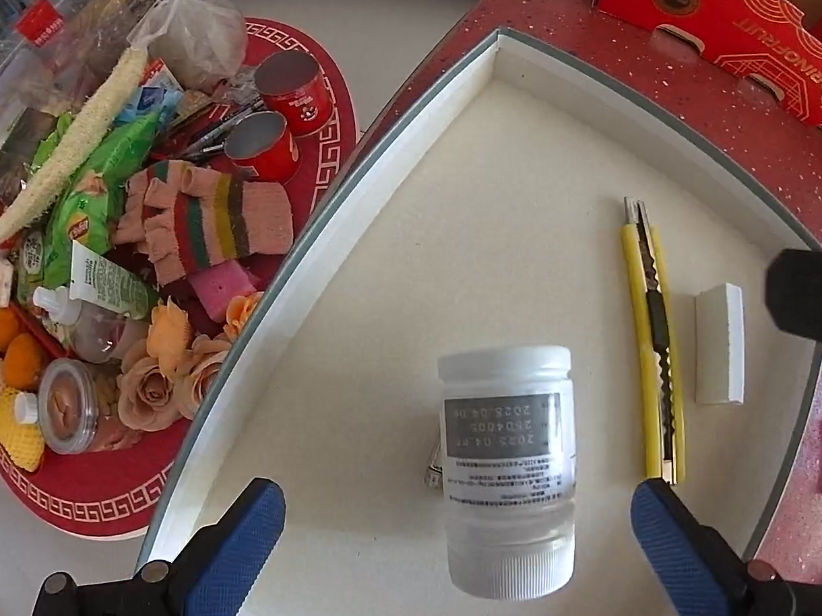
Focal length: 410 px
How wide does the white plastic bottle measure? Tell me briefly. Close to 3.6 centimeters.
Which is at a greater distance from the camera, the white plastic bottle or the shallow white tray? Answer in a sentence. That's the shallow white tray.
